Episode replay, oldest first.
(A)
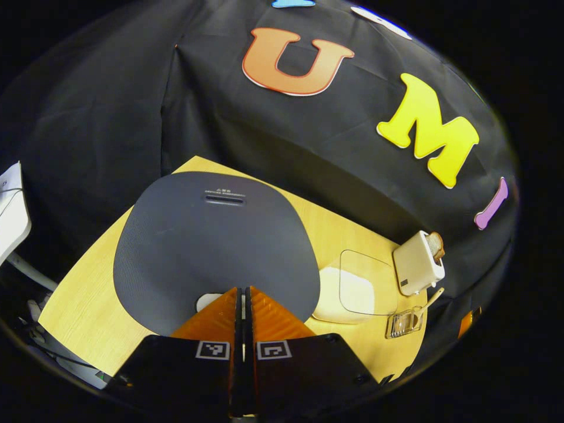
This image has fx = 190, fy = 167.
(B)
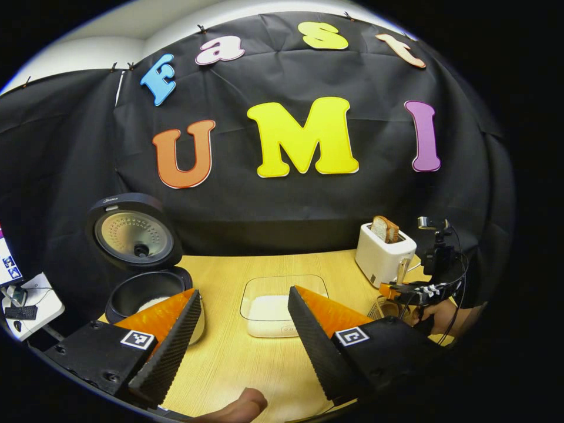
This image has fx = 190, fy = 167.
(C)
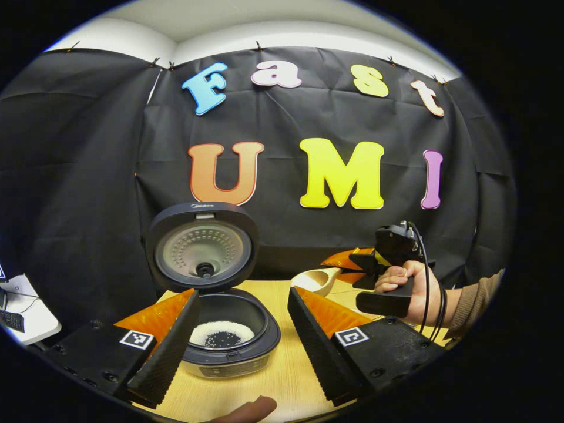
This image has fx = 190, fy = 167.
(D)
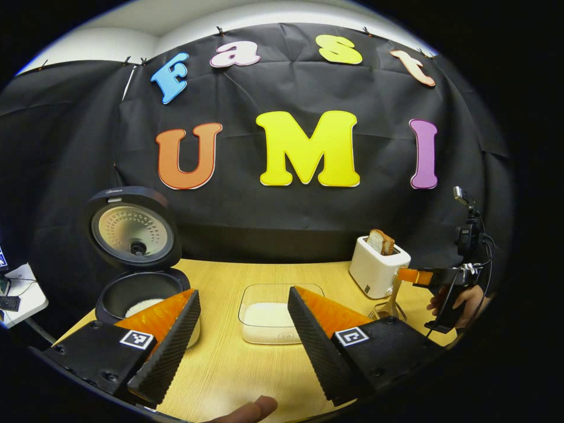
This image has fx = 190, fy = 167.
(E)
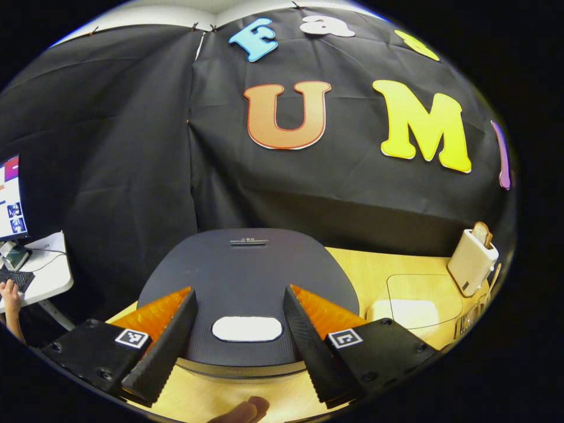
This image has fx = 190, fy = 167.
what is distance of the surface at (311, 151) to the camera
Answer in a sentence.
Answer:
The distance between the lens and the surface at (311, 151) is 52.8 centimetres.
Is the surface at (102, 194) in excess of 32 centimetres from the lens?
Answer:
Yes.
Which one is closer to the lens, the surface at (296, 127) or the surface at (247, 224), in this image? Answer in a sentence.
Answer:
Between the surface at (296, 127) and the surface at (247, 224), the one closer to the camera is the surface at (296, 127).
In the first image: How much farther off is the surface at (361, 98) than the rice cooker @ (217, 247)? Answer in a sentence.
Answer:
Compared with the rice cooker @ (217, 247), the surface at (361, 98) is farther from the lens by 21.0 centimetres.
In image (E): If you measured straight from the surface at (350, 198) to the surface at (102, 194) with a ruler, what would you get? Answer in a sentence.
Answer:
Between the surface at (350, 198) and the surface at (102, 194), the distance is 89.3 centimetres.
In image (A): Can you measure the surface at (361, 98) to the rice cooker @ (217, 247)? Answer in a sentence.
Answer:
The direct distance between the surface at (361, 98) and the rice cooker @ (217, 247) works out to 52.3 centimetres.
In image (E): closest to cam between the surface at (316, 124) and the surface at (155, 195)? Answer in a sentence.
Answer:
From the camera's viewpoint, the closer of the surface at (316, 124) and the surface at (155, 195) is the surface at (316, 124).
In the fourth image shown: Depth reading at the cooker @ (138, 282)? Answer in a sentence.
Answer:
The cooker @ (138, 282) has a depth from the camera of 31.3 centimetres.
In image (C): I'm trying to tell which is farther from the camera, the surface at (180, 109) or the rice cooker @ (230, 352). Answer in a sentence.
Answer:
Between the surface at (180, 109) and the rice cooker @ (230, 352), the more distant from the lens is the surface at (180, 109).
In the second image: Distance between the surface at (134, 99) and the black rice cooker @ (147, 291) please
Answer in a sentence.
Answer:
The direct distance between the surface at (134, 99) and the black rice cooker @ (147, 291) works out to 97.5 centimetres.
